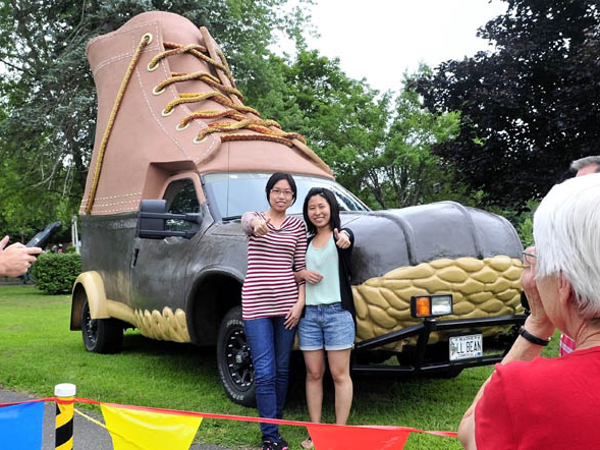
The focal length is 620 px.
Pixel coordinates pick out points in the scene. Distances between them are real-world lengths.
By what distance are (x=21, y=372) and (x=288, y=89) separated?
19396 mm

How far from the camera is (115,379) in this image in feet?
20.9

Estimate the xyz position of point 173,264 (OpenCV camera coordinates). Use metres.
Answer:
(-1.19, 0.37, 5.83)

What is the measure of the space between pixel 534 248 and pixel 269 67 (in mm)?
19775

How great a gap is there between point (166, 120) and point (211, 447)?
3.58 metres

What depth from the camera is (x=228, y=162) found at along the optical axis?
6026mm

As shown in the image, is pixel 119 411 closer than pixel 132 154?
Yes

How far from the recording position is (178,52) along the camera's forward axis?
7228 millimetres

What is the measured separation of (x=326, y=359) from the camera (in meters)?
4.71

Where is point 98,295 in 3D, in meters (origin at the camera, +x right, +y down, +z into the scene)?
(-2.34, 0.82, 7.21)

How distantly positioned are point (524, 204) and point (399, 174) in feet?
42.3

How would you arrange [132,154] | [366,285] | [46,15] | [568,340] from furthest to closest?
1. [46,15]
2. [132,154]
3. [366,285]
4. [568,340]

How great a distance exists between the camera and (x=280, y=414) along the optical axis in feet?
14.6

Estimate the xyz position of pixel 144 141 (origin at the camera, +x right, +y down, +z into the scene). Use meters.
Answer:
(-1.69, -0.91, 6.75)

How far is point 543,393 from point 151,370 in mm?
6166

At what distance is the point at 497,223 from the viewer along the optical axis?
475 centimetres

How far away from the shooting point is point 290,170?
6.29m

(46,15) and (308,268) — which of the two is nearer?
(308,268)

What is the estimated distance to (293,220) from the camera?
4.56m

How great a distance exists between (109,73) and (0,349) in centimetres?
412

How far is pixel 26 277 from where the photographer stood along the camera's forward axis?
29.3 m

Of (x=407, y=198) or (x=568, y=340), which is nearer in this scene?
(x=568, y=340)

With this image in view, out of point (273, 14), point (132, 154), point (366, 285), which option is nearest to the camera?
point (366, 285)
